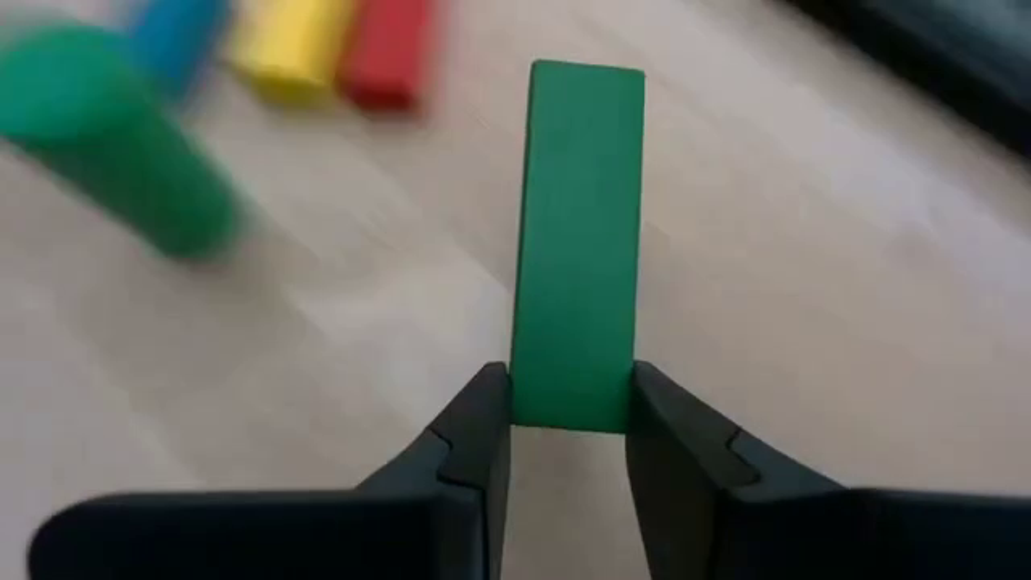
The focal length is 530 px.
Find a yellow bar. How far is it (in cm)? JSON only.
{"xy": [292, 37], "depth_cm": 16.2}
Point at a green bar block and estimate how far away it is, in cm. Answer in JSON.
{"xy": [585, 123], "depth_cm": 10.6}
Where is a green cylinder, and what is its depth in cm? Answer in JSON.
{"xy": [84, 120], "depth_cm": 10.2}
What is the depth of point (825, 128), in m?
0.178
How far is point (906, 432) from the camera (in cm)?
14.4
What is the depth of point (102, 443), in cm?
13.3
